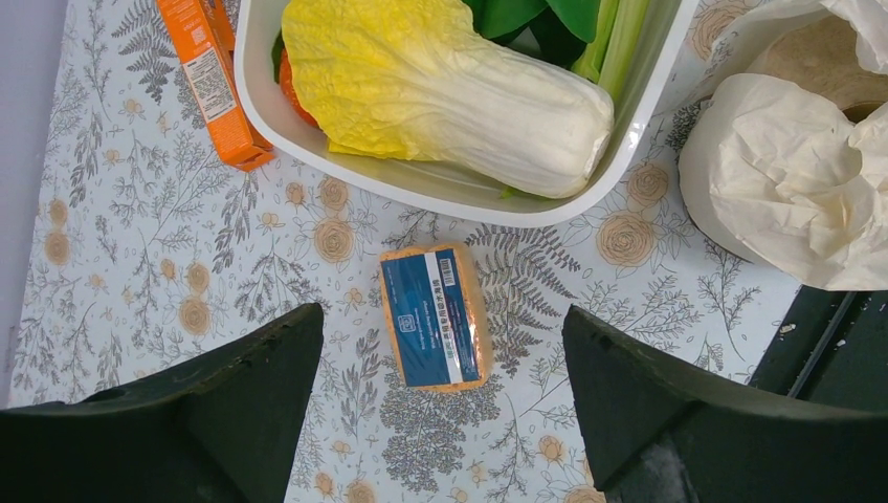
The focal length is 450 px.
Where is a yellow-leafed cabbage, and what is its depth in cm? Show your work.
Pixel: (415, 91)
Endpoints: (288, 53), (613, 121)
Apparent size = sqrt((613 - 288)^2 + (121 - 53)^2) = 332 px
Real size ≈ 20.2 cm
Depth = focal length * real size / apparent size = 450 * 20.2 / 332 = 27.4 cm
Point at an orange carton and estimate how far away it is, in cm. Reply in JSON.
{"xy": [204, 63], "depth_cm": 37.7}
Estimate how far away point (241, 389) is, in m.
0.091
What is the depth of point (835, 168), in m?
0.188
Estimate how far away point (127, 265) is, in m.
0.472
